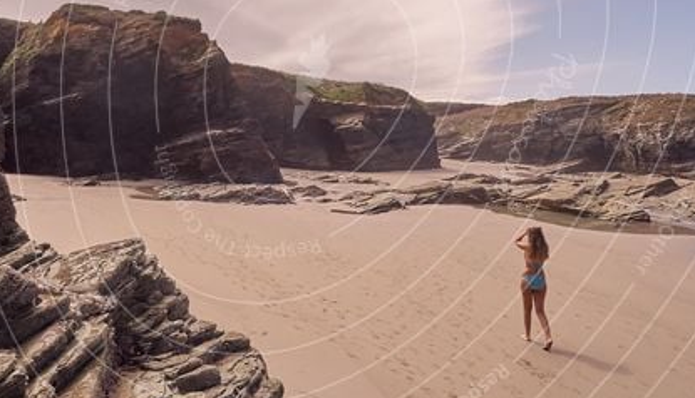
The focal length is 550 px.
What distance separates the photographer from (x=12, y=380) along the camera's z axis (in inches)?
215

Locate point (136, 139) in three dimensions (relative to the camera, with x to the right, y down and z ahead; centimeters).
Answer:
(-1757, -499, 4392)

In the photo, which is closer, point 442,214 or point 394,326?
point 394,326

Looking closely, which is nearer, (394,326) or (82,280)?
(82,280)

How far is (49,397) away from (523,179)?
62467mm

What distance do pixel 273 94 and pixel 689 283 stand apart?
6161cm

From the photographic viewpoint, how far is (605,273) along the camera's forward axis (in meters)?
20.5

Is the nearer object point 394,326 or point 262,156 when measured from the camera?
point 394,326

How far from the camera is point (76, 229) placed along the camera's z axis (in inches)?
829

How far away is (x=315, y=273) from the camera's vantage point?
1822 centimetres

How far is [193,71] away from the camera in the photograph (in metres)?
45.3

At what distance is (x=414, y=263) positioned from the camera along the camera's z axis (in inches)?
819

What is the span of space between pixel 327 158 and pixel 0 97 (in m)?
43.7

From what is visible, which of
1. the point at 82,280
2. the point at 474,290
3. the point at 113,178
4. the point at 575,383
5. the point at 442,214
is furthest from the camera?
the point at 113,178

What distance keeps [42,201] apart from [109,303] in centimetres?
2256

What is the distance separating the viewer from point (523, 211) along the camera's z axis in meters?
38.3

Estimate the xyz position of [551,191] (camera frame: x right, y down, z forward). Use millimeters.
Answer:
(15688, -849, 44255)

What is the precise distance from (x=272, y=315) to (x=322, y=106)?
67.0 metres

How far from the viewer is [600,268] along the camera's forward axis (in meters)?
21.3

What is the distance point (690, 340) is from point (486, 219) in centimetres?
1896

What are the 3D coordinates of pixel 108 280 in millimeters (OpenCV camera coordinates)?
(-3945, 1293, 8946)

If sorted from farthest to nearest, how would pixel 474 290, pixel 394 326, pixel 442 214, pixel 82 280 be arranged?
pixel 442 214, pixel 474 290, pixel 394 326, pixel 82 280

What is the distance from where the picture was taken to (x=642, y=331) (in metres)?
14.3
